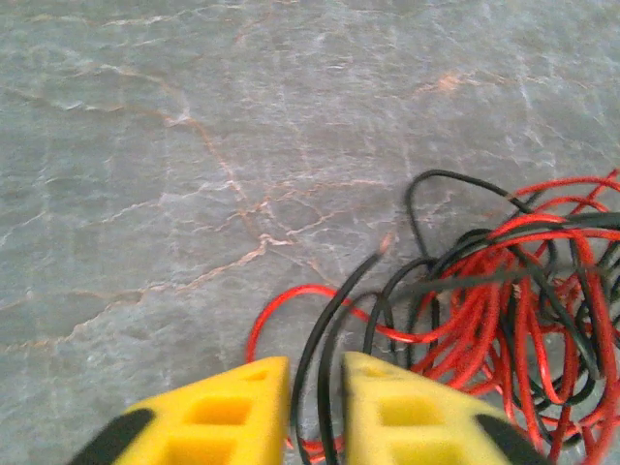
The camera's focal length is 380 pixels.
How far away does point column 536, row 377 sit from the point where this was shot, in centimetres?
18.7 cm.
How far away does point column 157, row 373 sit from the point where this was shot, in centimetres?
14.1 cm.
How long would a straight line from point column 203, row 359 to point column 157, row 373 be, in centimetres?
1.7 cm.
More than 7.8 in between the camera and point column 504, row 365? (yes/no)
No.
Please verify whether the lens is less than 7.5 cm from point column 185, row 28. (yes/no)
No.
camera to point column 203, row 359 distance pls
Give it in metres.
0.147 m.
